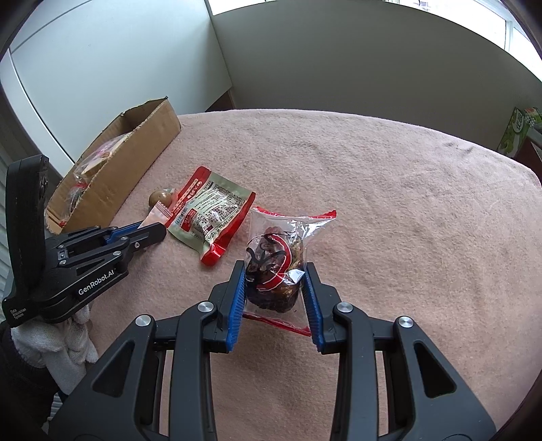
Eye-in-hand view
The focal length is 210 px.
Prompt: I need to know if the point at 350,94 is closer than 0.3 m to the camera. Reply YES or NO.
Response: NO.

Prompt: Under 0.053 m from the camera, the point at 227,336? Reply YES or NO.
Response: NO.

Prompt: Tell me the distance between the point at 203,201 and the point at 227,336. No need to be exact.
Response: About 0.15 m.

